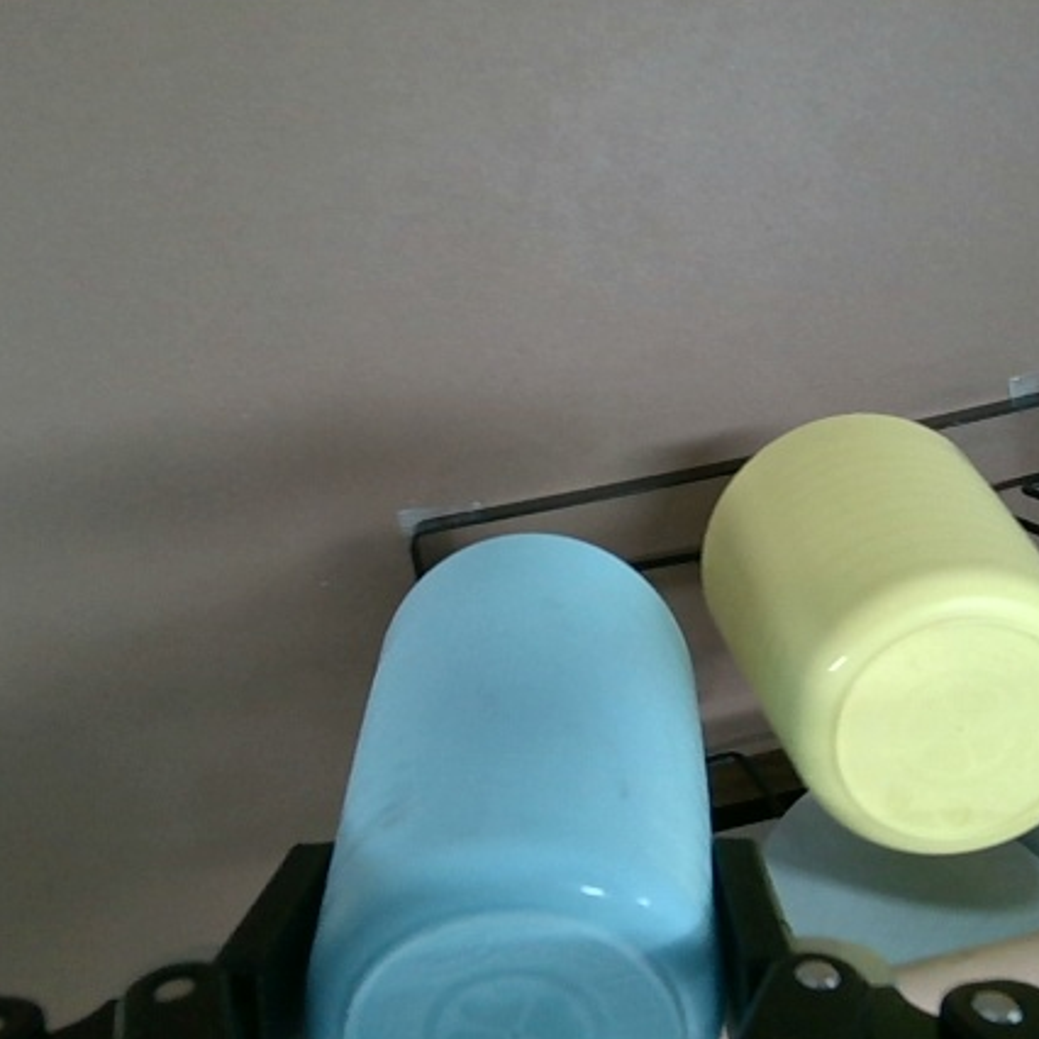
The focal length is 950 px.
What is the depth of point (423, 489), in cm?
30.8
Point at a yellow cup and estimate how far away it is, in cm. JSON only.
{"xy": [928, 671], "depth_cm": 16.1}
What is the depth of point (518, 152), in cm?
28.5
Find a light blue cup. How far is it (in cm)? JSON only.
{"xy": [515, 940], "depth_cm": 11.9}
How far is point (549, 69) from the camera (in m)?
0.281
